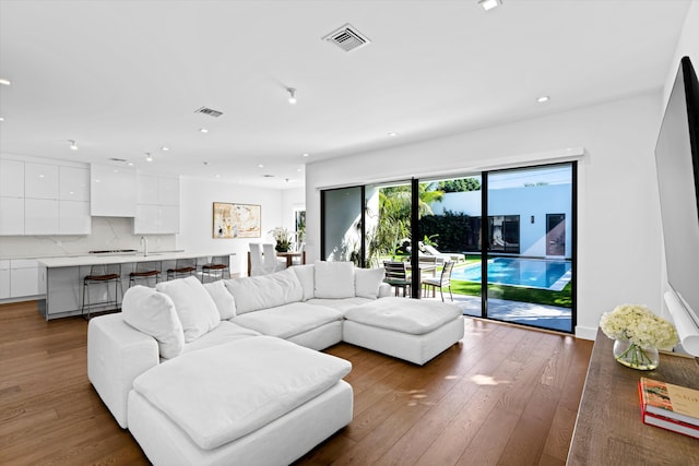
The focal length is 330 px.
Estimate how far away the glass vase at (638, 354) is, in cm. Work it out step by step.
Opposite edges: (612, 347), (658, 365)
True size ≈ 24.6 cm
Apparent size = √((658 − 612)² + (365 − 347)²) = 49 px
Distance = focal length × true size ÷ apparent size = 330 × 24.6 ÷ 49 = 165.7 cm
